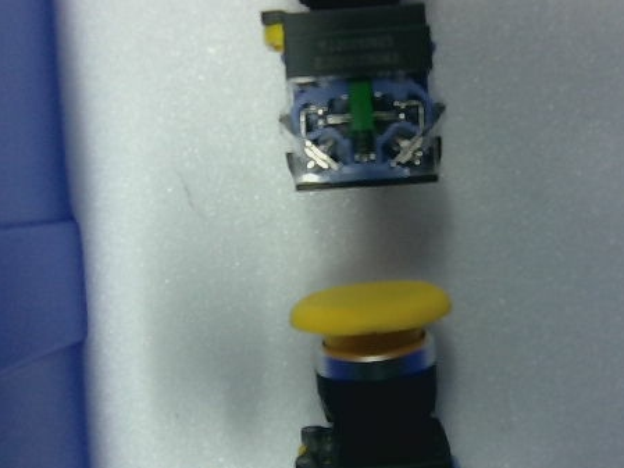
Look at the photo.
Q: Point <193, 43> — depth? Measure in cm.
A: 17.6
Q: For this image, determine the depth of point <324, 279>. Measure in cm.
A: 17.6
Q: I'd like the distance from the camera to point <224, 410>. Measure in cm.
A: 18.0
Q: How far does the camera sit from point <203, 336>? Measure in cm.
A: 18.0
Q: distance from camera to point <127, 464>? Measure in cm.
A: 18.3
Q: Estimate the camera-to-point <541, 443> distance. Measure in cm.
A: 17.3
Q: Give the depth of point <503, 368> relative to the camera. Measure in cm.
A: 17.3
